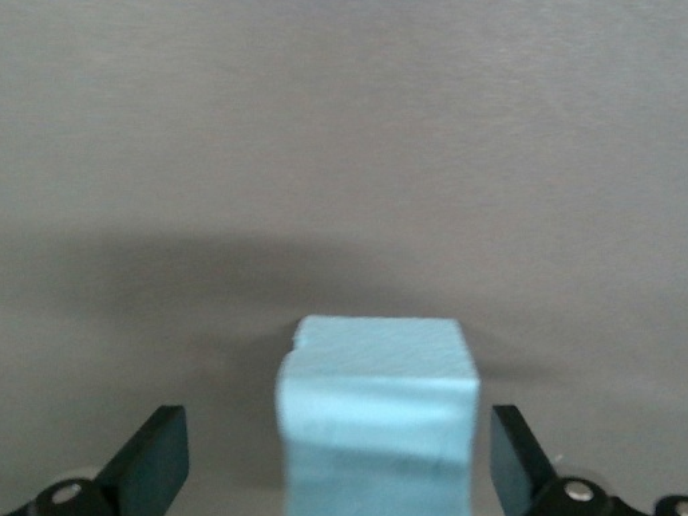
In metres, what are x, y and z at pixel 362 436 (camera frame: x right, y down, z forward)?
(0.005, 0.048, 0.142)

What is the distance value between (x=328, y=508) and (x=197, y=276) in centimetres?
10.1

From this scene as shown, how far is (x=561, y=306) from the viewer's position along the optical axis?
0.20 m

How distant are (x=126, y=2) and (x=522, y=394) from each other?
0.702ft

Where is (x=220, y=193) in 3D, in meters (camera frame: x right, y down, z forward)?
(-0.047, -0.025, 0.200)

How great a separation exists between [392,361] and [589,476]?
0.397ft

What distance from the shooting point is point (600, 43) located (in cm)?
18.2

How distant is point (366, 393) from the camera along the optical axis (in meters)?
0.14

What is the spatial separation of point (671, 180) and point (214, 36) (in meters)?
0.18

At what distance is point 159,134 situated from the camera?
0.20 meters

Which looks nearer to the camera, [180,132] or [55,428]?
[180,132]

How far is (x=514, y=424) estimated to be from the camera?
0.442 feet

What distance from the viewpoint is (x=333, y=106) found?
7.54 inches

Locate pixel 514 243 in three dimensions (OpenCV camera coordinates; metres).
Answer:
(0.066, -0.006, 0.197)

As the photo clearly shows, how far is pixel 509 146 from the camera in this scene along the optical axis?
0.19 metres

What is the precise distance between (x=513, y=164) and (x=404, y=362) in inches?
3.52

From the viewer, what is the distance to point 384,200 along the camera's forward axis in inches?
7.75

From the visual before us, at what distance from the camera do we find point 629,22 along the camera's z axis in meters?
0.18

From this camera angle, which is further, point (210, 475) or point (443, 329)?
point (210, 475)

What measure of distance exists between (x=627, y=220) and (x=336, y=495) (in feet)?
0.47

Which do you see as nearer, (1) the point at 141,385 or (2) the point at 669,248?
(2) the point at 669,248
